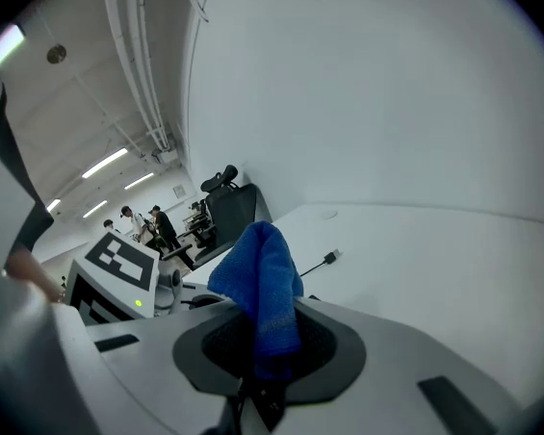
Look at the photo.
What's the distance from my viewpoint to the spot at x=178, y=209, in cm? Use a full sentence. The range from the camera to the spot at x=178, y=209 is 361.4 cm.
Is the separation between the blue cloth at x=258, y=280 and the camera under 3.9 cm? no
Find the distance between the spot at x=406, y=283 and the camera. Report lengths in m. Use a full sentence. The spot at x=406, y=283 sits 0.142 m from the camera.
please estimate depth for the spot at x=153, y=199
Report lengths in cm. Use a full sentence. In this image, the depth of the spot at x=153, y=199 is roughly 337.9 cm.
